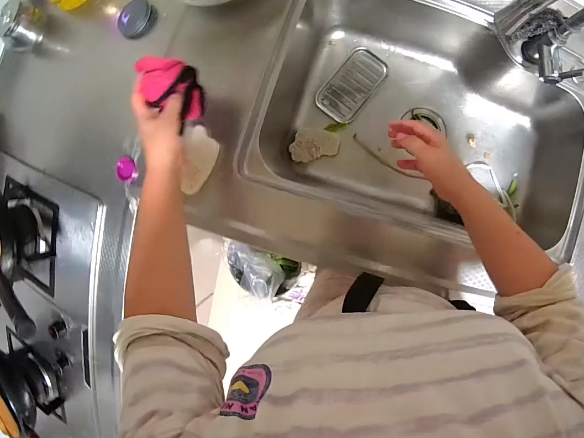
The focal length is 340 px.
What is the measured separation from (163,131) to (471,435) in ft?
1.458

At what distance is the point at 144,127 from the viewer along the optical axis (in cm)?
41.0

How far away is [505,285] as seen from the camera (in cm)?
34.6

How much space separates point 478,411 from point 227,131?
1.996 ft

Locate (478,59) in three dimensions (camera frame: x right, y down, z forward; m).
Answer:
(0.377, -0.331, 0.571)

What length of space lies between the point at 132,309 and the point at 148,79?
0.298 m

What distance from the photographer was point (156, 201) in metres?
0.388

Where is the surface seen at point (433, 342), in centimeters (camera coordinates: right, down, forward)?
(10.9, 10.1, 24.2)

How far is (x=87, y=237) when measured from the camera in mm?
586

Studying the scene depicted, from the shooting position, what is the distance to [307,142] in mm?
714

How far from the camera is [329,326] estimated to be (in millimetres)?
294

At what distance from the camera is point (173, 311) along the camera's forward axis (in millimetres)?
370

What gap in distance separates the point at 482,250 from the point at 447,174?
0.106 meters

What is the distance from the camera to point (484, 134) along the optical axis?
663 mm

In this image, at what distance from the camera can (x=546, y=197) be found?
566 mm

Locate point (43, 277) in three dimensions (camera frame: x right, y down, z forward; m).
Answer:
(-0.586, 0.143, 0.632)
